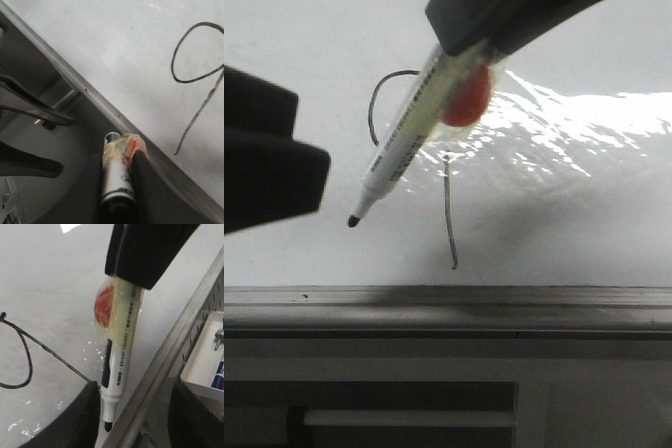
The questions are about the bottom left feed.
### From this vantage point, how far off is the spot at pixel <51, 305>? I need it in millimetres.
I'd estimate 257mm.

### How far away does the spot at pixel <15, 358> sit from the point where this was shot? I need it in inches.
The camera is 8.7in from the spot at pixel <15, 358>.

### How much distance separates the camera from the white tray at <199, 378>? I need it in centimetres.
44.9cm or so.

